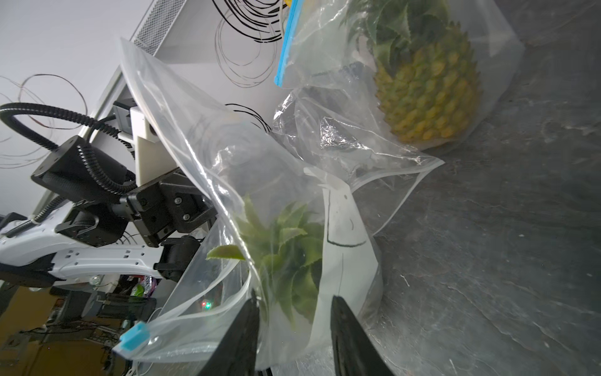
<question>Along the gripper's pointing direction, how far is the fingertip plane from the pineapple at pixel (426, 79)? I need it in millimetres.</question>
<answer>roughly 188 millimetres</answer>
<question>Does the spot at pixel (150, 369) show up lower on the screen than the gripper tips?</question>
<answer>yes</answer>
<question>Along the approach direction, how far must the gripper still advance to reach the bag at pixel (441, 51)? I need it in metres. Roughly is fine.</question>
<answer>roughly 0.18 metres</answer>
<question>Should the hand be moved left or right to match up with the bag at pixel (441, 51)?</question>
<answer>right</answer>
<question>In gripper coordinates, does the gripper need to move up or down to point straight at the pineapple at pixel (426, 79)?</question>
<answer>up</answer>
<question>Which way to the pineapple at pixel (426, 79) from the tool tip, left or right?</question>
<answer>right</answer>
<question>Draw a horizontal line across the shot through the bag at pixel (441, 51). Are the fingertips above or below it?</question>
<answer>below</answer>
